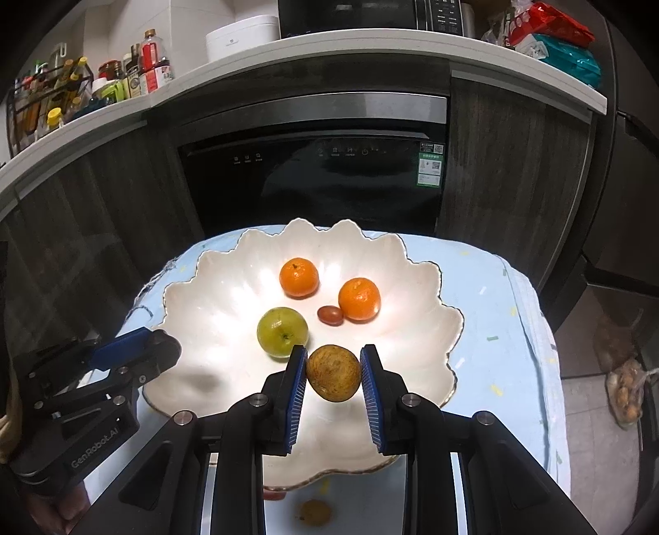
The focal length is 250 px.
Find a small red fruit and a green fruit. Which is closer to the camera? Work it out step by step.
Small red fruit: at (330, 315), depth ~ 25.7 cm
Green fruit: at (282, 331), depth ~ 21.4 cm
Compare the depths: 21.4 < 25.7
Answer: green fruit
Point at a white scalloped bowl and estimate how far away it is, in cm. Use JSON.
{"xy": [198, 296], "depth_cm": 25.7}
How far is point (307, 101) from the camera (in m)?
0.357
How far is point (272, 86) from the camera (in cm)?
34.4
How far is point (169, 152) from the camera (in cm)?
46.2
